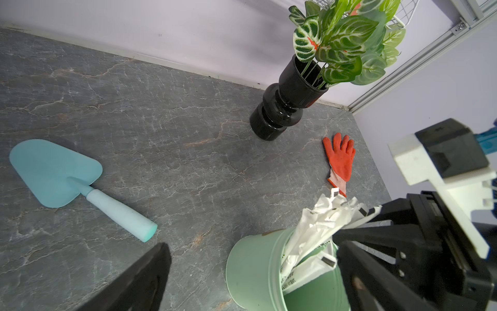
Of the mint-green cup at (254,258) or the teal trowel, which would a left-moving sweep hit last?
The teal trowel.
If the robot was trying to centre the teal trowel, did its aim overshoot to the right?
Yes.
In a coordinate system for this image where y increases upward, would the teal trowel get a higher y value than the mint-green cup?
Yes.
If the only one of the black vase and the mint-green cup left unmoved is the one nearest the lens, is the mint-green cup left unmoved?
Yes.
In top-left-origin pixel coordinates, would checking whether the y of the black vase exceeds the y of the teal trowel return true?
No.
